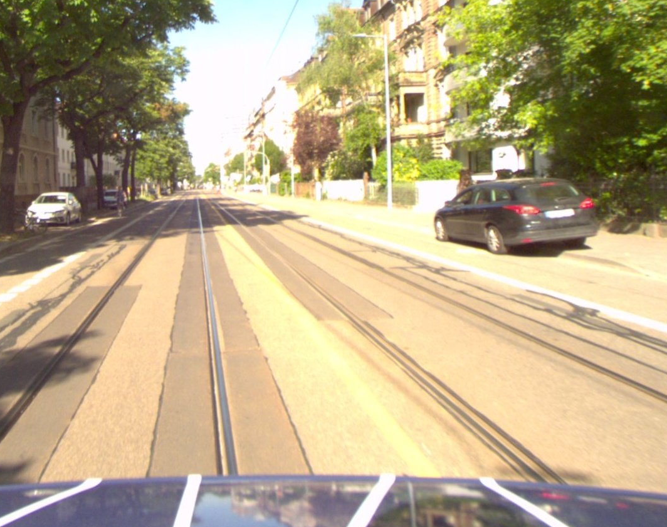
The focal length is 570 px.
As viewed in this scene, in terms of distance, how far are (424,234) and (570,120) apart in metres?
5.88

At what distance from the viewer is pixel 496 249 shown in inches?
511

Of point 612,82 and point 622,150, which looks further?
point 622,150

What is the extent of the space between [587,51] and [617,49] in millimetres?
522

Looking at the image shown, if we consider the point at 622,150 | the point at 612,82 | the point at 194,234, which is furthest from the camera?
the point at 194,234

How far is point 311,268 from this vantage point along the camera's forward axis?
11587mm

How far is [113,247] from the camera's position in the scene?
1493cm

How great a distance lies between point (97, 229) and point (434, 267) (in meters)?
14.9

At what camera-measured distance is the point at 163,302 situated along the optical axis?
316 inches

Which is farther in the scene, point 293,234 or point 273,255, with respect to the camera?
point 293,234

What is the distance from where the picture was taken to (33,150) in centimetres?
3187

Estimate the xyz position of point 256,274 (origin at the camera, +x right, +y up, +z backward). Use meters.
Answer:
(-1.53, -0.20, -10.80)

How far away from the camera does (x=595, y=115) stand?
15.0 metres

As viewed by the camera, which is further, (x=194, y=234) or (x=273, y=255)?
(x=194, y=234)

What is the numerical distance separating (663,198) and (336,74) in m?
25.0

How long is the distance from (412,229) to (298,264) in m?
9.19

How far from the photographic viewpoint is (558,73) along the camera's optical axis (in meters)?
14.3

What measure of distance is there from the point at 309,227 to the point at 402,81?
2129 centimetres

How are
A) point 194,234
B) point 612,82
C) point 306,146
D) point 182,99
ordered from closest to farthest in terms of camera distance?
point 612,82, point 194,234, point 182,99, point 306,146

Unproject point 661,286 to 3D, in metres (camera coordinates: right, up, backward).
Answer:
(4.87, -0.26, -10.54)

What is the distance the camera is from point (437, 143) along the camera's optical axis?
39086mm

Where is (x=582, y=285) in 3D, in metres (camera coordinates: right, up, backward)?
(3.72, -0.27, -10.37)

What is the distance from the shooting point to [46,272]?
10.7 m
